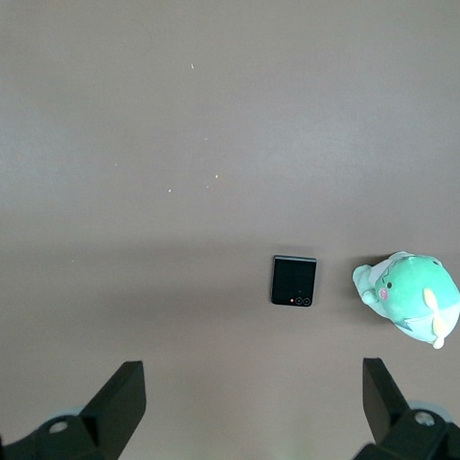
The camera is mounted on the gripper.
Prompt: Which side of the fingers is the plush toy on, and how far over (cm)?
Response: 17.7 cm right

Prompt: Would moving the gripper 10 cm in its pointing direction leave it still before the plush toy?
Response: yes

